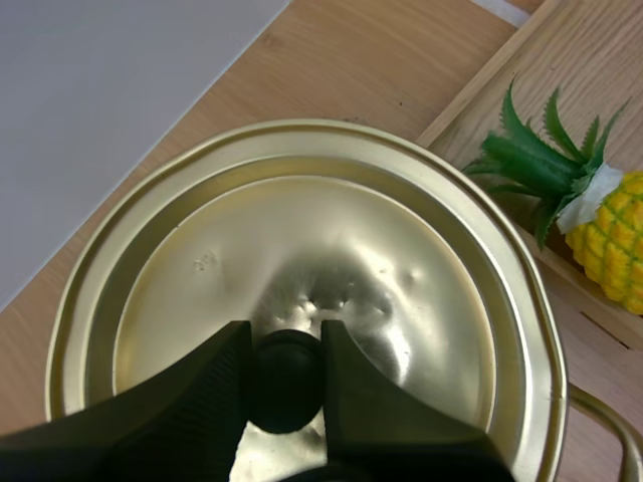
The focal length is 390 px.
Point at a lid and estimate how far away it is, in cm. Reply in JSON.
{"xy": [295, 225], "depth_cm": 14.1}
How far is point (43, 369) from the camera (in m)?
0.259
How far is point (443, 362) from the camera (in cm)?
13.4
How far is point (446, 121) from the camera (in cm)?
22.5
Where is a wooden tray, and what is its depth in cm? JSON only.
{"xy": [579, 45], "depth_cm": 23.7}
